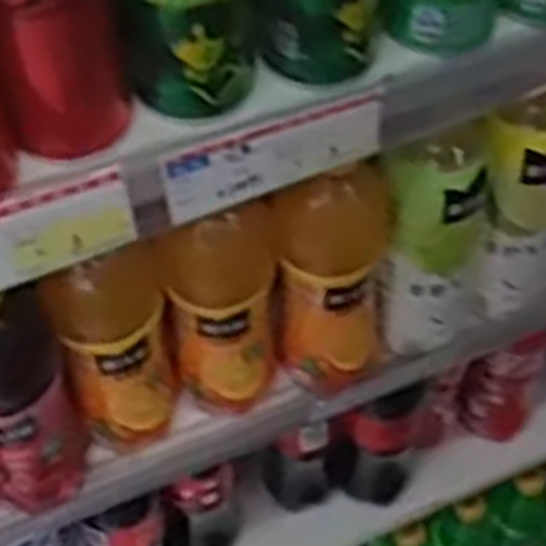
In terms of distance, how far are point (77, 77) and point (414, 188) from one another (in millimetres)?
197

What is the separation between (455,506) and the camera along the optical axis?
102.4 centimetres

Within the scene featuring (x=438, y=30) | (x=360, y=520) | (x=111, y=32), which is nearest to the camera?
(x=111, y=32)

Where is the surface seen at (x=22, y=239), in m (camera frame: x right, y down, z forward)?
(-0.106, -0.014, 0.492)

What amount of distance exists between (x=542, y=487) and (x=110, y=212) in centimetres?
67.7

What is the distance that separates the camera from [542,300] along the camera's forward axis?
2.459 feet

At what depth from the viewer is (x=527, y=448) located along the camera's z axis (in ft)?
3.323

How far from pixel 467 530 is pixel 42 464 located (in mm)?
552

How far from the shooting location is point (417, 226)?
62.1 cm

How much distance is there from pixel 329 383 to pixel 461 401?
0.281 m

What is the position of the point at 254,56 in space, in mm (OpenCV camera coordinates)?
(-9, -99, 522)

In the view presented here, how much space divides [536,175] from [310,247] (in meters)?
0.130

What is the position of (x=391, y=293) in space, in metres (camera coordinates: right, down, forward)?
(0.070, 0.012, 0.677)

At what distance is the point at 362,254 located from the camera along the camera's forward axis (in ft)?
2.104

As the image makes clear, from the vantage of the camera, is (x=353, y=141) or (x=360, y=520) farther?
(x=360, y=520)

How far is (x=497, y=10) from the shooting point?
0.544 meters

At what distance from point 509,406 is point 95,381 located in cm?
42.7

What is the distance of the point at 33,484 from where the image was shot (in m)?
0.646

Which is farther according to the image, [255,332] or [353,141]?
[255,332]

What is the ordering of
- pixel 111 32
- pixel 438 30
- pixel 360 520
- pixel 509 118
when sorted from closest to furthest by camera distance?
pixel 111 32, pixel 438 30, pixel 509 118, pixel 360 520

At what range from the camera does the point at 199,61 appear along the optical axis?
0.486 metres

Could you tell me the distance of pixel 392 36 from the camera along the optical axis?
1.782 feet

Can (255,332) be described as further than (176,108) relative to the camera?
Yes
